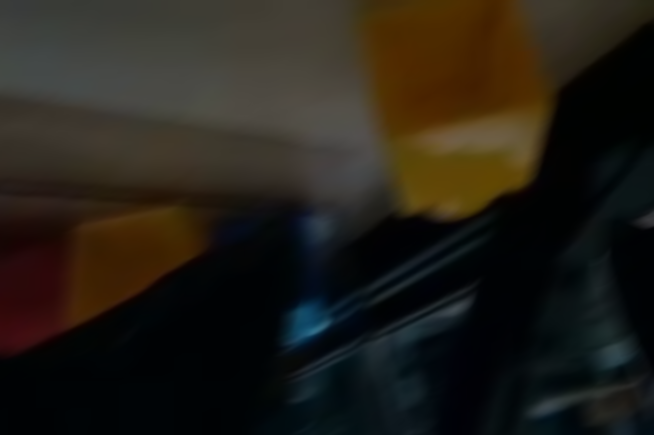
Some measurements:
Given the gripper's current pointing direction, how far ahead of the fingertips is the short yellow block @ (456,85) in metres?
~0.007 m.
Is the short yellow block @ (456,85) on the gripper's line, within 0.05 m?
Yes.
